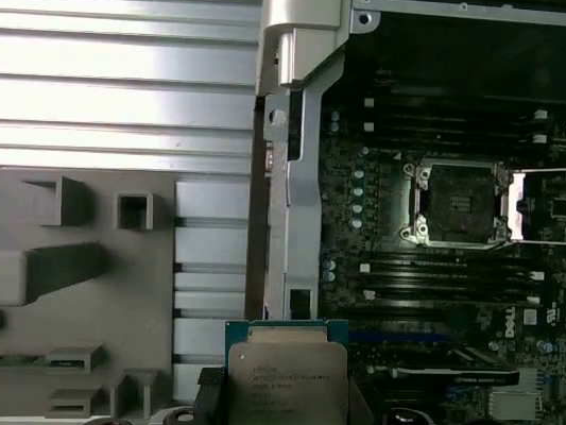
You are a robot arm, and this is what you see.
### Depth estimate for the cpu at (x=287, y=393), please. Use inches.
~5.8 in

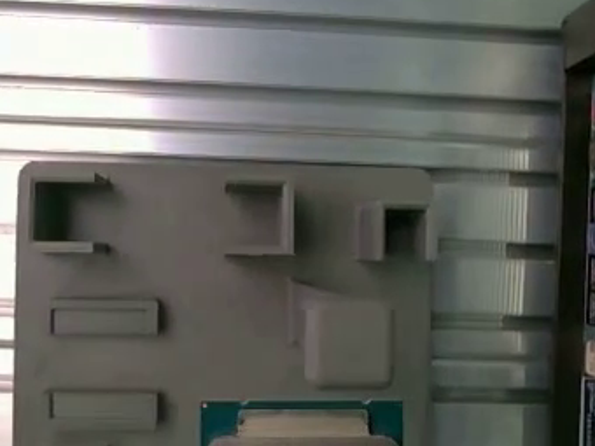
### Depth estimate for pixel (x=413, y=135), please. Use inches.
~15.1 in

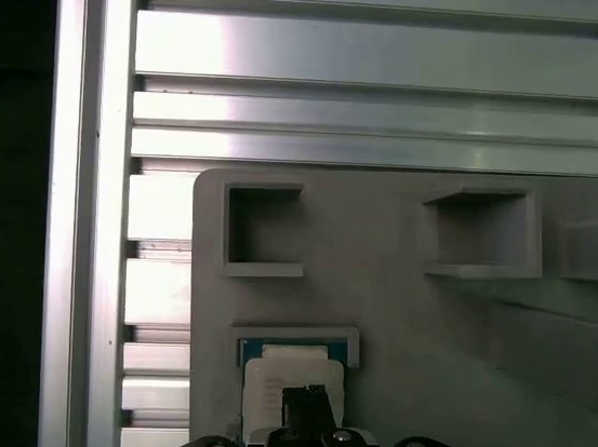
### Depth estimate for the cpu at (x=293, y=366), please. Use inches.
~7.2 in

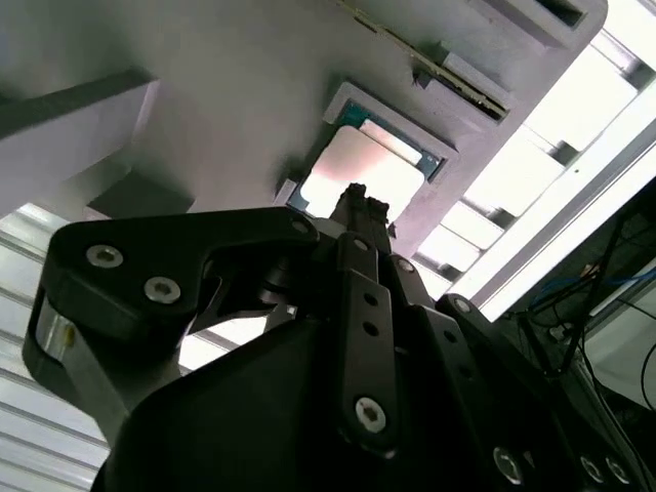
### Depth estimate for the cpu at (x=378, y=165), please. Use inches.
~6.7 in

